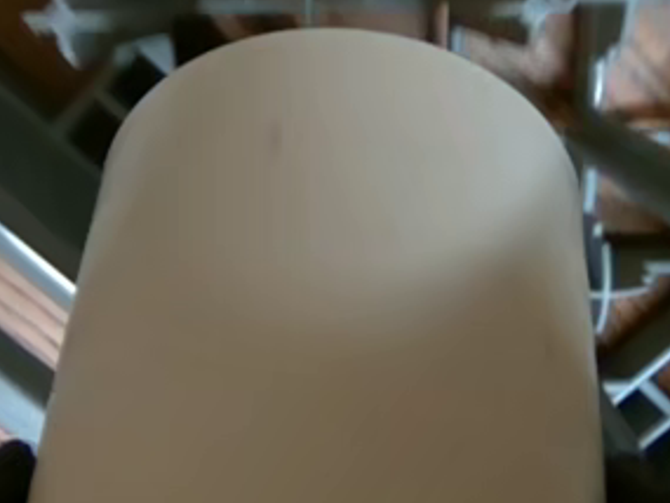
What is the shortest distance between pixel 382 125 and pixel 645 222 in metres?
0.16

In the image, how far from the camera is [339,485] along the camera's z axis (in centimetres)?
7.0

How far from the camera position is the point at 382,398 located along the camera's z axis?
74mm

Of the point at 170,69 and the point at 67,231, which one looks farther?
the point at 170,69

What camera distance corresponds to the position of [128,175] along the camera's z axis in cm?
9.5

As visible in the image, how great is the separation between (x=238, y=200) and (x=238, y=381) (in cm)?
2.0

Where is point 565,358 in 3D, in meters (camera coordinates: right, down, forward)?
(0.026, 0.012, 0.087)

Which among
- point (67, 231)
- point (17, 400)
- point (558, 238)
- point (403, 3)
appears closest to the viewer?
point (558, 238)

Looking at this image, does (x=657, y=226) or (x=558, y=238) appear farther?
(x=657, y=226)

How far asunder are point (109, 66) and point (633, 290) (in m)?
0.15

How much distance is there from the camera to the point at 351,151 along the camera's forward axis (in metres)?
0.09

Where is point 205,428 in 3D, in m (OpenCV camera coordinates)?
(-0.012, 0.017, 0.073)

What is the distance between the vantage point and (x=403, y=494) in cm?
7.1

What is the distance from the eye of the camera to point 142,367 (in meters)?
0.08

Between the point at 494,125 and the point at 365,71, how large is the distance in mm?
17

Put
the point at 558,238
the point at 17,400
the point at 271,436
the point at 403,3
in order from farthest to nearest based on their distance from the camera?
the point at 403,3 > the point at 17,400 > the point at 558,238 > the point at 271,436

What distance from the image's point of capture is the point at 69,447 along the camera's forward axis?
8.0 cm

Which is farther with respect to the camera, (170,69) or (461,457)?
(170,69)

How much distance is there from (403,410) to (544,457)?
17mm

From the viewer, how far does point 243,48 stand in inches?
3.72

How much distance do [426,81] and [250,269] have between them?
3.2 centimetres

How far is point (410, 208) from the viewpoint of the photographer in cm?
8.3

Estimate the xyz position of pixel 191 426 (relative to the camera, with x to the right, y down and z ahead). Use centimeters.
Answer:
(-1.4, 1.7, 7.3)
